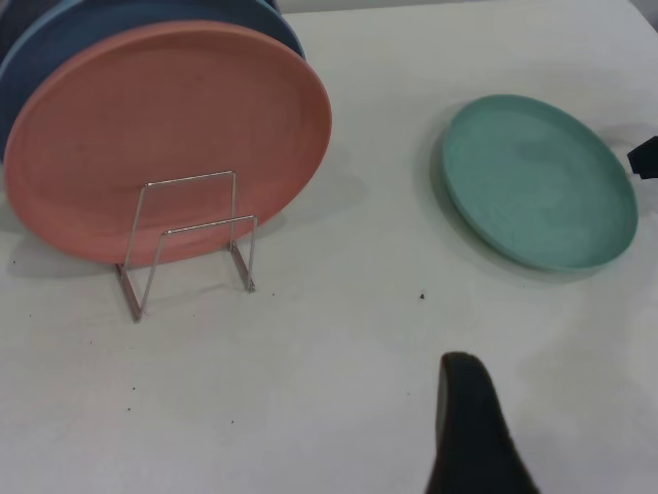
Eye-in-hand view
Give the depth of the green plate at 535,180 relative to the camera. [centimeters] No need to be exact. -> ~61 centimeters
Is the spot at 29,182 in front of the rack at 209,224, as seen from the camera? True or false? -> true
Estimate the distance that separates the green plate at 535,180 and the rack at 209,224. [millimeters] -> ~323 millimeters
